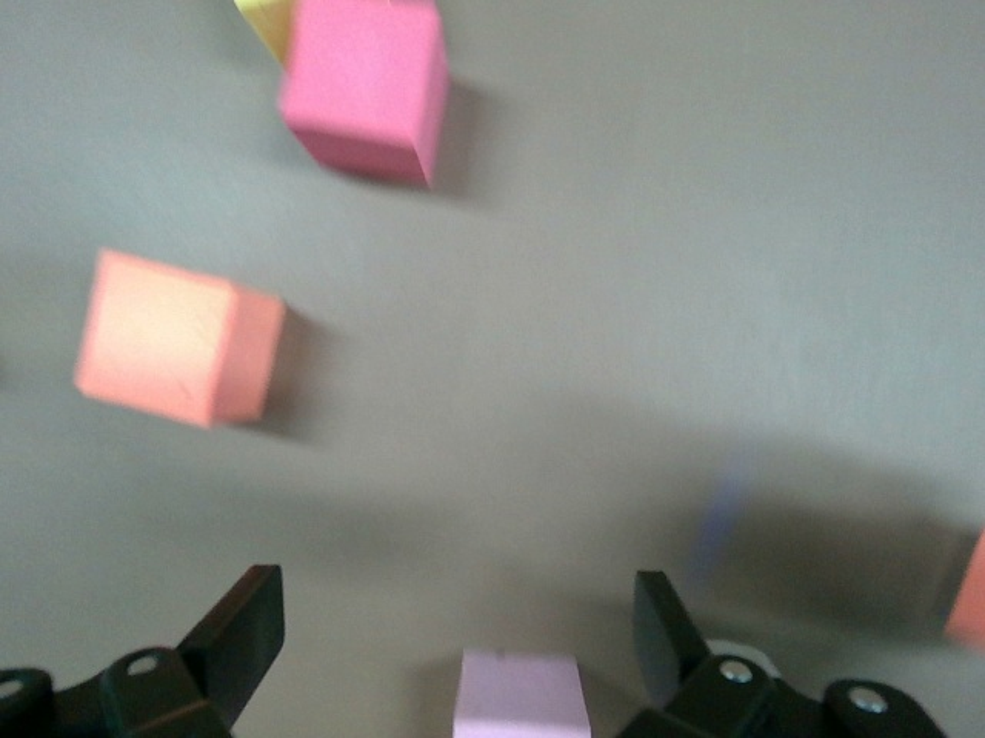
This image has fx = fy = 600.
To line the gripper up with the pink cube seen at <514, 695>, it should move 1.8 cm to the right and 9.4 cm down.
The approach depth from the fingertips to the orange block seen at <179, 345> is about 9.5 cm.
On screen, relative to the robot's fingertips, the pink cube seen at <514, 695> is lower.
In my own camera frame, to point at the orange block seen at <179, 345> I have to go up.
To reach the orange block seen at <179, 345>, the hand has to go left.
